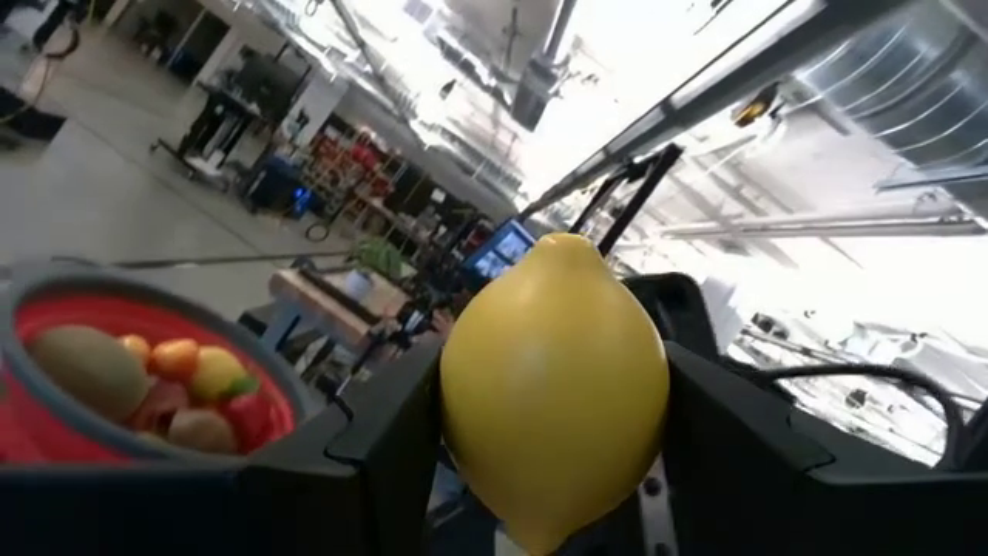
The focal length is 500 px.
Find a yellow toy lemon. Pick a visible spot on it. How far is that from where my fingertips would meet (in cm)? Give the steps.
Where the fingertips would meet: pixel (543, 370), depth ≈ 11.0 cm
Yellow toy lemon: pixel (553, 365), depth ≈ 8.4 cm
Forward = object depth - fingertip depth = 8.4 - 11.0 = -2.6 cm
Right of the fingertips ≈ -0.1 cm
Down from the fingertips ≈ -0.5 cm
Total distance = √(forward² + right² + down²) = √((-2.6)² + (-0.1)² + (-0.5)²) = 2.6 cm
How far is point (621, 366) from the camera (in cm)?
8.5
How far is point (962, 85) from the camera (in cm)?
168.2
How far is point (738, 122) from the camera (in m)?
2.91
